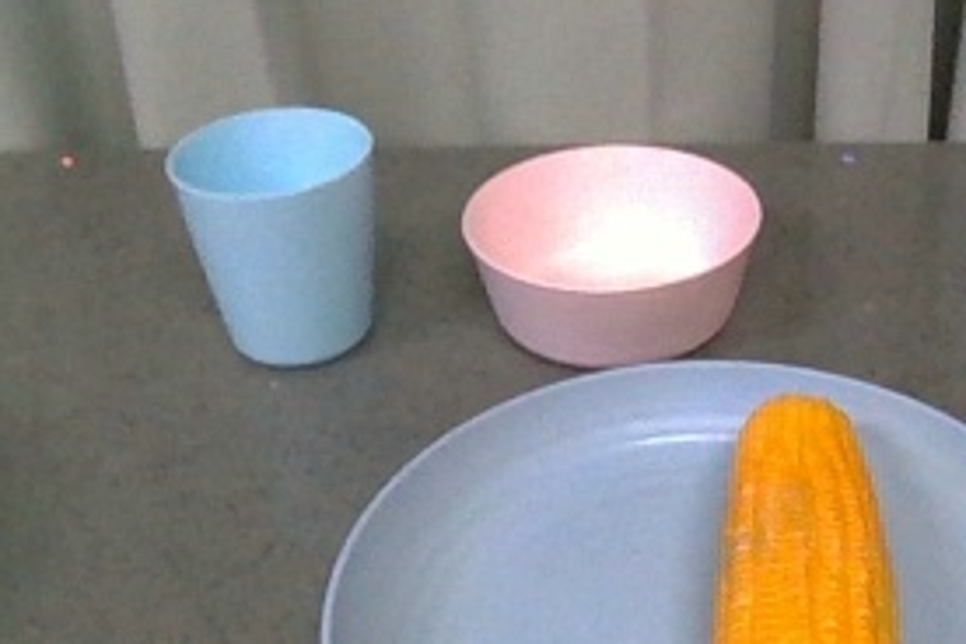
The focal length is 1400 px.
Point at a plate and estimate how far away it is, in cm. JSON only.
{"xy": [526, 579], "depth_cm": 43.6}
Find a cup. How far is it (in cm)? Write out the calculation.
Pixel: (316, 229)
Edges: (271, 110), (271, 362)
Apparent size = 362 - 110 = 252 px
Physical size ~ 10.1 cm
Distance from the camera = focal length * physical size / apparent size = 1400 * 10.1 / 252 = 56.1 cm
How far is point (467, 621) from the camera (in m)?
0.420
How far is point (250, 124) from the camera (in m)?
0.549
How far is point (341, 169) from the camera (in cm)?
51.0
